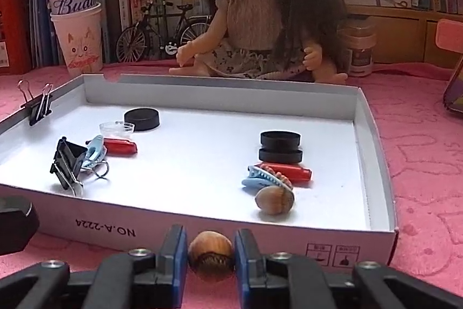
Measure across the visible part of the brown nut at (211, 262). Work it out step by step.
True size ≈ 1.6 cm
Edges: (211, 231), (211, 281)
Size in pixels = 281 - 231 = 50 px
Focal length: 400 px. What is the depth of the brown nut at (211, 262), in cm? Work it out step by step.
Distance from the camera = focal length · true size / size in pixels = 400 · 1.6 / 50 = 12.8 cm
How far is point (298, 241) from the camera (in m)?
0.190
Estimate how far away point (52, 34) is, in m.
0.610
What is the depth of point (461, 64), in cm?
36.1
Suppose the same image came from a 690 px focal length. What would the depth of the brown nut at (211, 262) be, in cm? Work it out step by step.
Distance from the camera = focal length · true size / size in pixels = 690 · 1.6 / 50 = 22.1 cm
